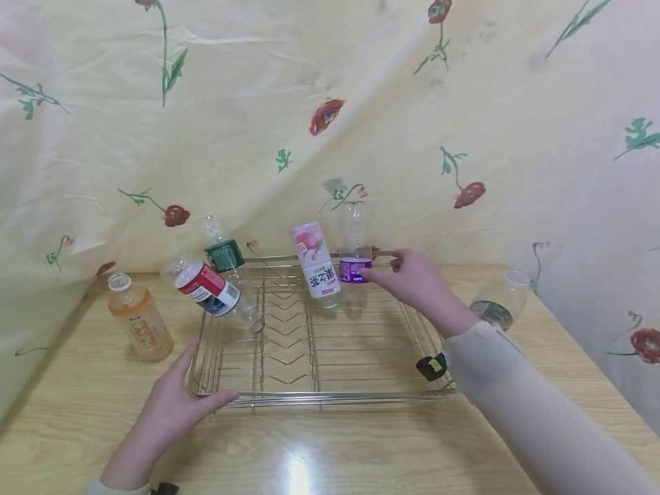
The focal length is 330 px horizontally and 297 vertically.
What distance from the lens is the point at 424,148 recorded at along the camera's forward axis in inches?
24.26

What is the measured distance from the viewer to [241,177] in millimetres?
602

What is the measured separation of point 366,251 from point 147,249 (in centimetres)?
48.2

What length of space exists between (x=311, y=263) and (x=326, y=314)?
0.488ft

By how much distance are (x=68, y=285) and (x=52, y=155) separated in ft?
0.901

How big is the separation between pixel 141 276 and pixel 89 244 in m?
0.202

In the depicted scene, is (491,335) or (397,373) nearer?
(491,335)

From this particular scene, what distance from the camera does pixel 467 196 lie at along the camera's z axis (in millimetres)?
681

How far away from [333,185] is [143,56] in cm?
38.1

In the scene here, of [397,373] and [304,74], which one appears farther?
[397,373]

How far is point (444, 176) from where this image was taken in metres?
0.656

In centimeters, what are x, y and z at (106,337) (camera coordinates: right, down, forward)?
(-45.0, 20.3, 60.2)

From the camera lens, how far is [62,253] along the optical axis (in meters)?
0.522

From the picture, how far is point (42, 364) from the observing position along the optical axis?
1.736 ft

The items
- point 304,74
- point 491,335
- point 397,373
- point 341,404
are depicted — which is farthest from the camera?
point 397,373

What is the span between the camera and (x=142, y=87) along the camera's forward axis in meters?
0.432

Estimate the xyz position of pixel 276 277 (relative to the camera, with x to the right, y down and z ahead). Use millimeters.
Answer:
(-116, 71, 692)

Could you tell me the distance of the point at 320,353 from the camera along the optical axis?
1.981 ft

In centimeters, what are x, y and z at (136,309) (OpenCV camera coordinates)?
(-29.8, 10.7, 46.7)

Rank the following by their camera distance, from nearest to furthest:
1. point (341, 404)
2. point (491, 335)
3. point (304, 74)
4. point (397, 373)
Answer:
point (491, 335) → point (304, 74) → point (341, 404) → point (397, 373)

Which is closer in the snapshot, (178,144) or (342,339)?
(178,144)

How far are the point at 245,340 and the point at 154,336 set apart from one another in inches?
6.58

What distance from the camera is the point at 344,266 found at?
640 millimetres
